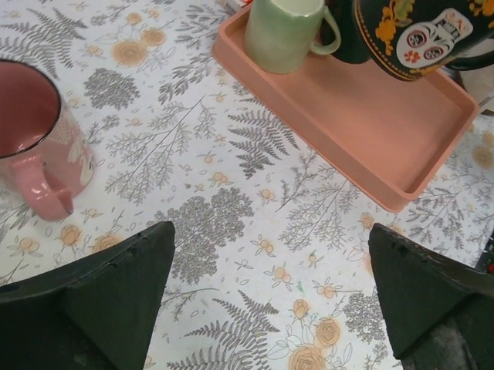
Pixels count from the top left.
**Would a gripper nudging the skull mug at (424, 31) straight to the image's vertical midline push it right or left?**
Left.

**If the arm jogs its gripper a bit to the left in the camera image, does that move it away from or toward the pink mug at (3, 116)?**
Toward.

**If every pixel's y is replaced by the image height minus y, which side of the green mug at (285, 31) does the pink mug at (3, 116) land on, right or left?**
Left.

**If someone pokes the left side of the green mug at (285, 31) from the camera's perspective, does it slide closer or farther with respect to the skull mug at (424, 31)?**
Closer.

